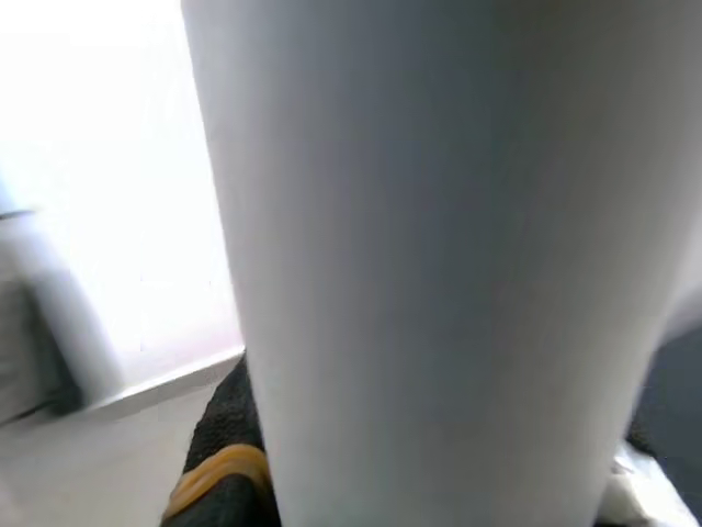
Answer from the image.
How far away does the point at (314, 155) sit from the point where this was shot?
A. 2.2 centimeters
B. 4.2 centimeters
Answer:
B. 4.2 centimeters
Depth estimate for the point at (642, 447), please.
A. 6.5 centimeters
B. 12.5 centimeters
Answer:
A. 6.5 centimeters
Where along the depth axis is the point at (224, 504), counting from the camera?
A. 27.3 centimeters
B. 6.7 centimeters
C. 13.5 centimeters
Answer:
B. 6.7 centimeters
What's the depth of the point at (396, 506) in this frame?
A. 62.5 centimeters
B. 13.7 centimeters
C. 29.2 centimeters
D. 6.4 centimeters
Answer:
D. 6.4 centimeters
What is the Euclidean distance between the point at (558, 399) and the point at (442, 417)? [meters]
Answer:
0.015 meters
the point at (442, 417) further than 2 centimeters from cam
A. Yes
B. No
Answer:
A. Yes
